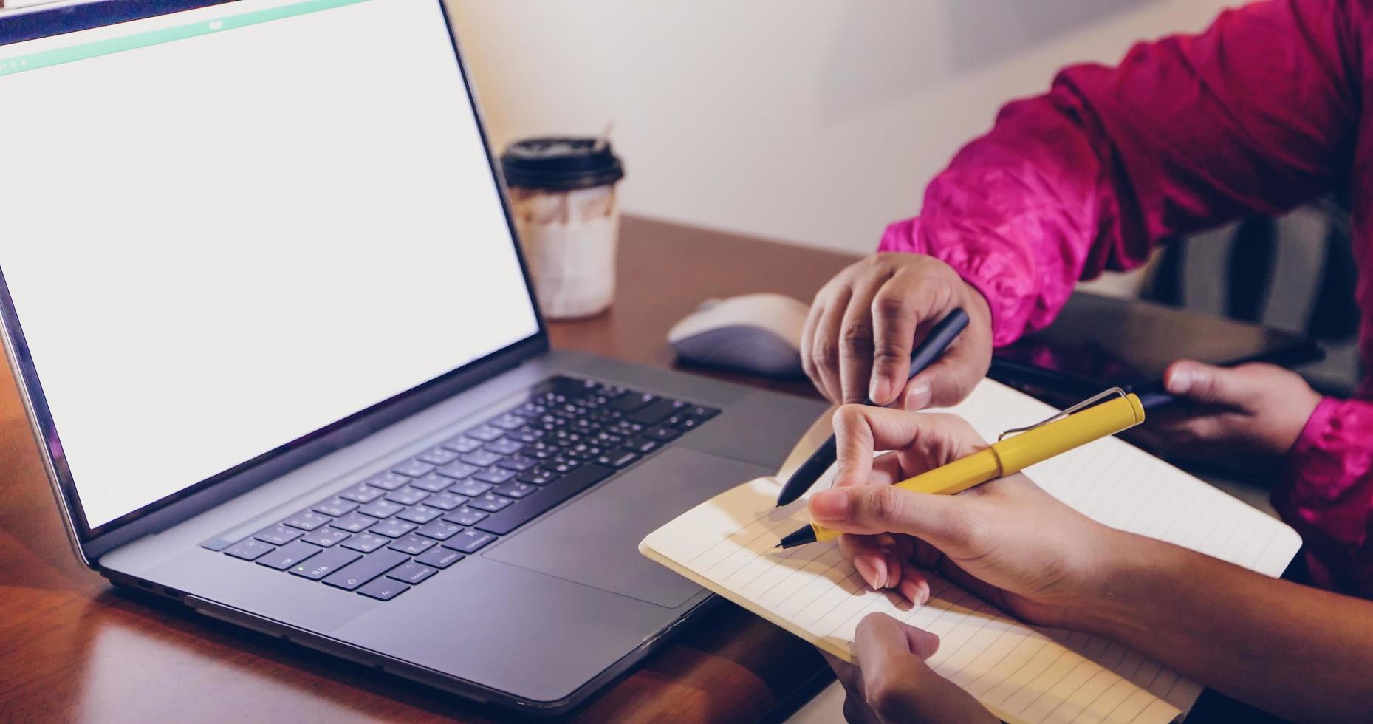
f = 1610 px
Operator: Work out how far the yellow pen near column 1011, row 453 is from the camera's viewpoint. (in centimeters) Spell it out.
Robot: Fifty-eight centimetres
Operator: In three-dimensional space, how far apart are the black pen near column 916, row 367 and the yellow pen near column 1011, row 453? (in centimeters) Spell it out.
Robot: Ten centimetres
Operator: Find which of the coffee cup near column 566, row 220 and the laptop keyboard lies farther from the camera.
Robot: The coffee cup
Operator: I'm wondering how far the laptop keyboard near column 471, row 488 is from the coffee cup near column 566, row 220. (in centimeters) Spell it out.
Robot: Twenty-two centimetres
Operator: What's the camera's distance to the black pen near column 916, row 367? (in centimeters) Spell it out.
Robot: Sixty-seven centimetres
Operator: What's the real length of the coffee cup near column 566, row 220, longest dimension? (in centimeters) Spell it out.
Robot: Nine centimetres
